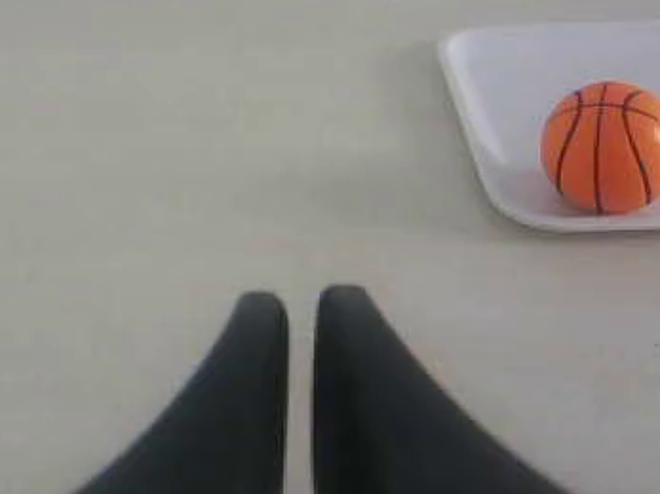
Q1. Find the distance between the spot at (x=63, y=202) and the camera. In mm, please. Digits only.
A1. 449

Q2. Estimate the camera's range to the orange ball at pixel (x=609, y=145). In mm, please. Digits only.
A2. 401

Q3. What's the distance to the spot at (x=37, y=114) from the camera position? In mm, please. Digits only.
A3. 513

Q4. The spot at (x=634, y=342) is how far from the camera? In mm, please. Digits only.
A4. 378

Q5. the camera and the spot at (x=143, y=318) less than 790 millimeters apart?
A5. Yes

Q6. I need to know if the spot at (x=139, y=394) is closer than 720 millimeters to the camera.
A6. Yes

